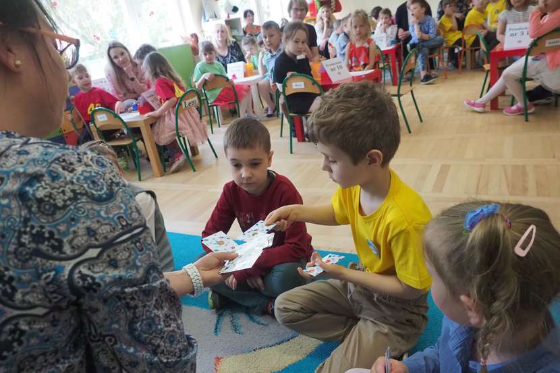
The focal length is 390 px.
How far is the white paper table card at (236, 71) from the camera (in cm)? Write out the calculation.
Edges: (236, 62), (236, 80)
Real span ≈ 29.9 cm
Span in the image = 80 − 62 = 18 px
Depth = focal length × real span ÷ span in the image = 390 × 29.9 ÷ 18 = 647.8 cm
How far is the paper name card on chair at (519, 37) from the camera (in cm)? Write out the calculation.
Edges: (504, 40), (531, 40)
Real span ≈ 28.4 cm
Span in the image = 531 − 504 = 27 px
Depth = focal length × real span ÷ span in the image = 390 × 28.4 ÷ 27 = 410.2 cm
